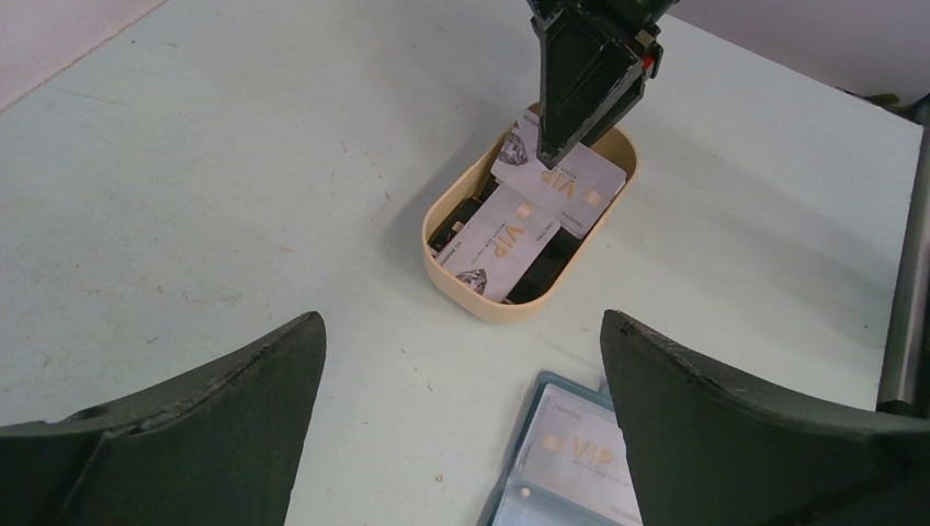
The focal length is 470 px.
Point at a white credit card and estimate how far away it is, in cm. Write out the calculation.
Pixel: (573, 189)
Edge pixels: (508, 134), (606, 208)
Size in the image = √((606 − 508)² + (208 − 134)²) = 123 px
True size ≈ 9.5 cm
Distance = focal length × true size / size in the image = 470 × 9.5 / 123 = 36.3 cm
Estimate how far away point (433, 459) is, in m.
0.299
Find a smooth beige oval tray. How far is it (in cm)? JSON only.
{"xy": [614, 147], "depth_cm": 38.7}
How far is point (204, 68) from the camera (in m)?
0.422
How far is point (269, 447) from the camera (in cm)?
10.6
